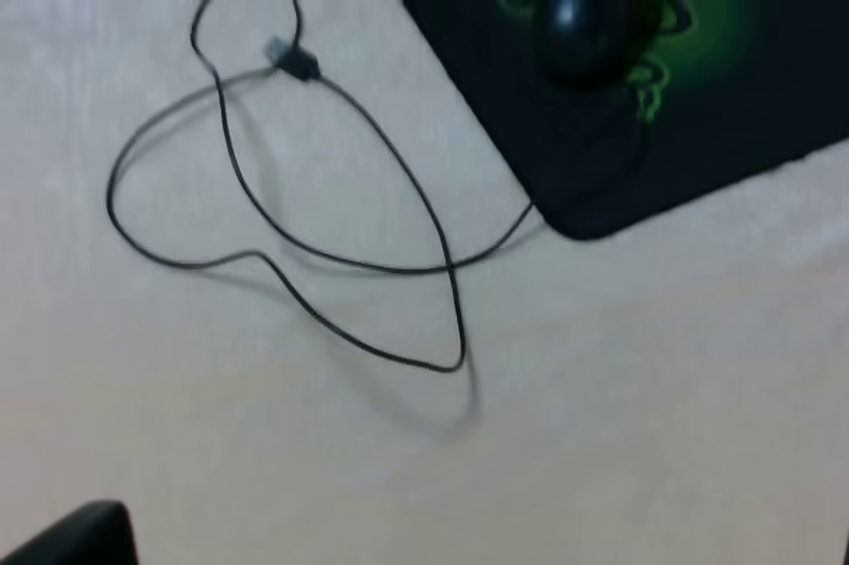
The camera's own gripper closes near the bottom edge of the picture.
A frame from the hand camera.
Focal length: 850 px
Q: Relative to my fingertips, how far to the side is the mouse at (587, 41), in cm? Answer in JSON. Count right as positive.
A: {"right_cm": 7}
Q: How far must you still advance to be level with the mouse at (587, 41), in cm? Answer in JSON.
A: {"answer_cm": 38}
